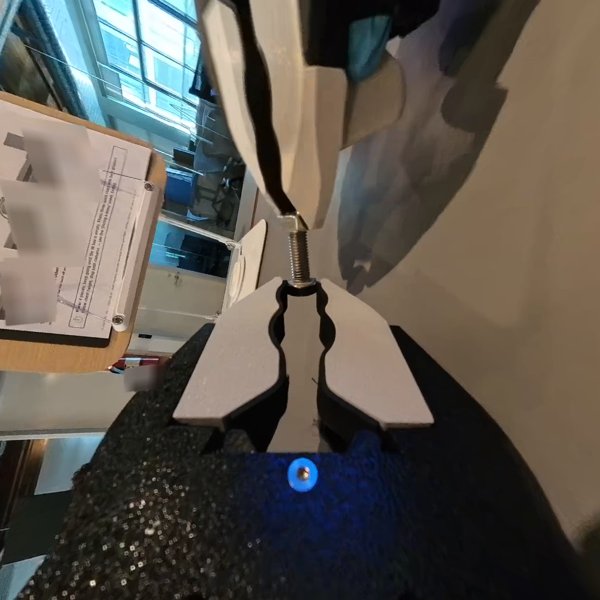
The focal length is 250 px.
Depth of pixel (260,293) from the viewer in mm? Answer in JSON. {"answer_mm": 112}
How far are pixel (214,379) and pixel (118,11) from each other in mm? Answer in JSON. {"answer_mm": 6022}
How far from the camera would you say pixel (360,112) is in mm? Answer in JSON. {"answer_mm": 98}
